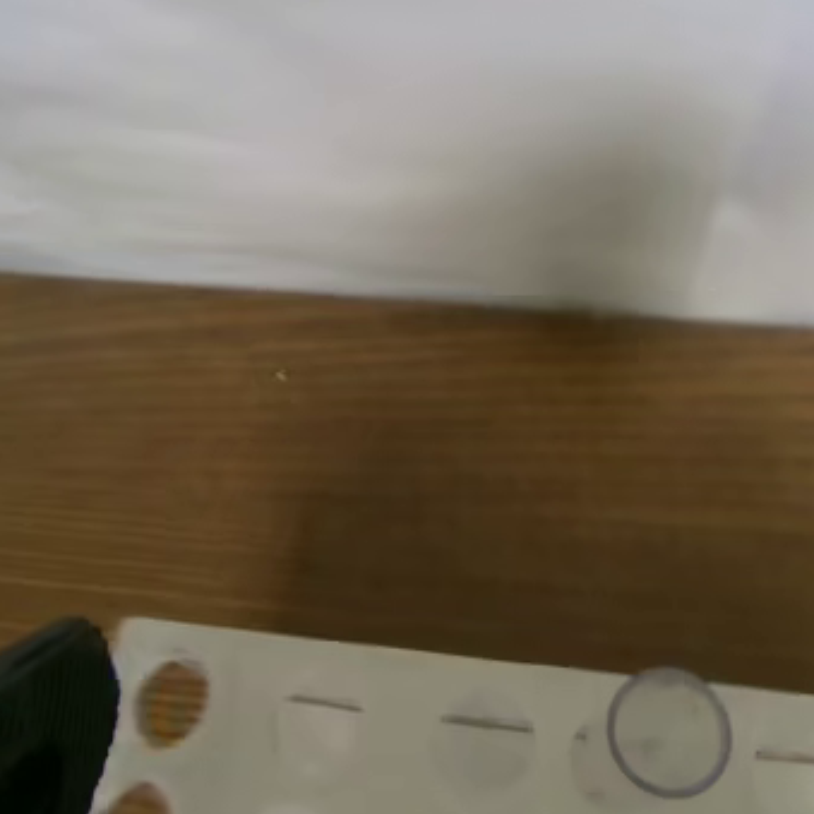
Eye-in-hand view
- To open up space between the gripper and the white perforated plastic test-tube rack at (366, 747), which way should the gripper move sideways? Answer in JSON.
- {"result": "right"}
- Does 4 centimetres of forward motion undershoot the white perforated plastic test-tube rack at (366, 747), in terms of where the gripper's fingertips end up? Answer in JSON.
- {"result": false}
